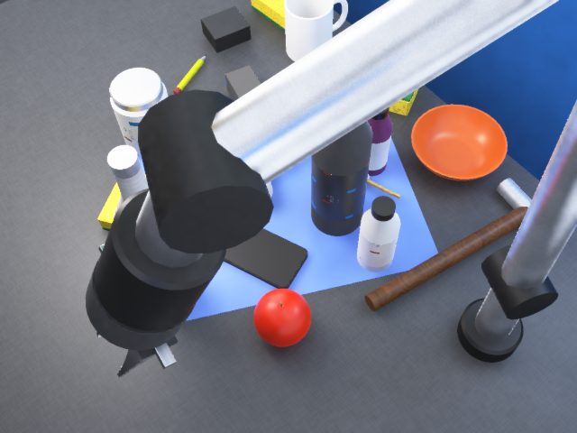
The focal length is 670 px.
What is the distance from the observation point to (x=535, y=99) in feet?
4.39

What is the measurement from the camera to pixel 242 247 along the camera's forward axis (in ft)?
3.12

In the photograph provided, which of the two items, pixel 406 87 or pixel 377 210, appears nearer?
pixel 406 87

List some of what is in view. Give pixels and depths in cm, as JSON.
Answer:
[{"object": "bottle", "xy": [341, 182], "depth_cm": 85.2}, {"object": "hammer", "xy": [455, 249], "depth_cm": 92.2}, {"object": "box", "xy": [225, 29], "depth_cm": 115.5}]

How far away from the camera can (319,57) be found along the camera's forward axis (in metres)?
0.33

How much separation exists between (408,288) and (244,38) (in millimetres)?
549

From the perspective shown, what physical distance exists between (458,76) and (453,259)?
70.6 centimetres

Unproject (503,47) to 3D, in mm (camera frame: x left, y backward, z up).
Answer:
(-429, -1333, 337)

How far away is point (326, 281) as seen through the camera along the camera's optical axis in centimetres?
92.8

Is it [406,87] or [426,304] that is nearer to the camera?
[406,87]

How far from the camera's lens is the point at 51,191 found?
1.02 meters

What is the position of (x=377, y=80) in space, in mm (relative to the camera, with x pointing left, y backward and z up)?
(-43, -326, 66)

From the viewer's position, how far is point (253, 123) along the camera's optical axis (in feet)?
1.09

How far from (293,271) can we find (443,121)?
0.35 metres

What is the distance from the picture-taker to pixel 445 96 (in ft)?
5.17

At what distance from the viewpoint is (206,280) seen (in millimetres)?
409

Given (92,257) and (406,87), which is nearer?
(406,87)

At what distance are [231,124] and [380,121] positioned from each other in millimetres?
619
